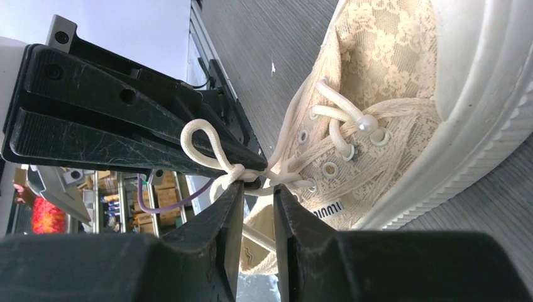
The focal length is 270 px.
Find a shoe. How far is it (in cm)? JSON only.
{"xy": [410, 114], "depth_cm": 10.5}
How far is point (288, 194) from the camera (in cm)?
11.9
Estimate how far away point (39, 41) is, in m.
0.539
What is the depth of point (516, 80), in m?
0.087
